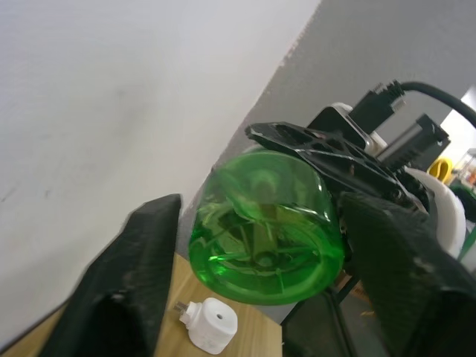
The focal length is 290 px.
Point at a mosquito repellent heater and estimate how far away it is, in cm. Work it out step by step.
Location: (212, 324)
Edges: (188, 333), (232, 310)
Size in the image = sqrt((232 - 188)**2 + (333 - 310)**2) = 50 px
Actual size ~ 6.6 cm
Distance from the camera = focal length * actual size / size in the image = 290 * 6.6 / 50 = 38.3 cm
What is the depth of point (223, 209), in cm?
8.6
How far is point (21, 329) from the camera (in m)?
0.259
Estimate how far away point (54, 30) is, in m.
0.131
